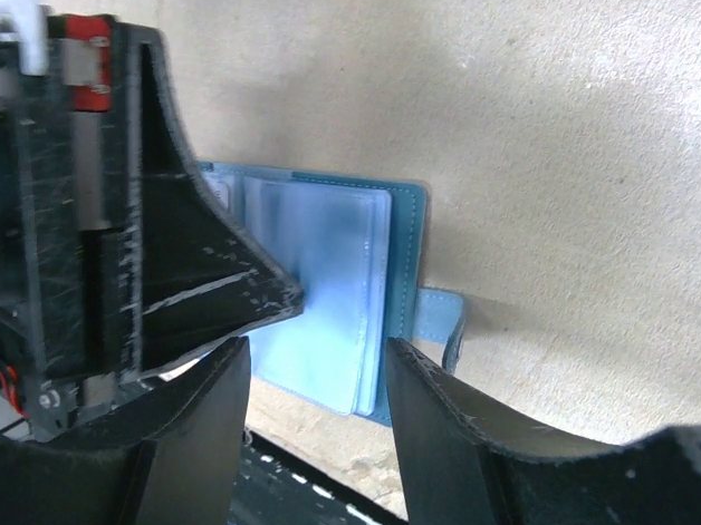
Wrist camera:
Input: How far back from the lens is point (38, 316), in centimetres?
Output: 11.1 cm
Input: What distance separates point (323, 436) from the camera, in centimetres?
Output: 23.5 cm
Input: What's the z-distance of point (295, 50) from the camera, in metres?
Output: 0.193 m
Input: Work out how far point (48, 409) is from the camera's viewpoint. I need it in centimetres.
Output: 32.2 cm
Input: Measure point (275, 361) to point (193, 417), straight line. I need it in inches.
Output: 5.7 in
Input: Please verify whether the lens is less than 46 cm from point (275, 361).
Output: Yep
